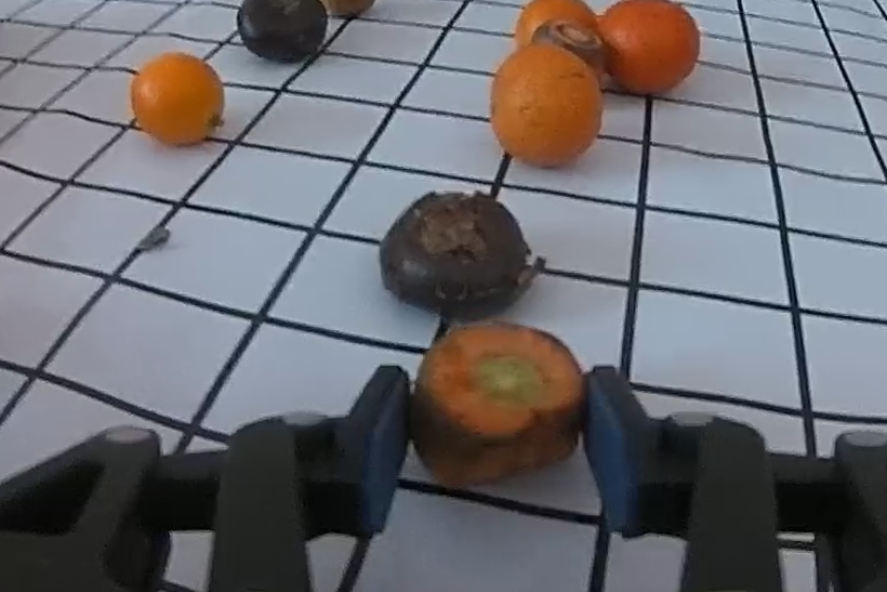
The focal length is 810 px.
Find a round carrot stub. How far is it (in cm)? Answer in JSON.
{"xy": [497, 398], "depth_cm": 13.3}
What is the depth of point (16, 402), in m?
0.17
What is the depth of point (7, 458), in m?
0.15
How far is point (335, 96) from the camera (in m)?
0.31
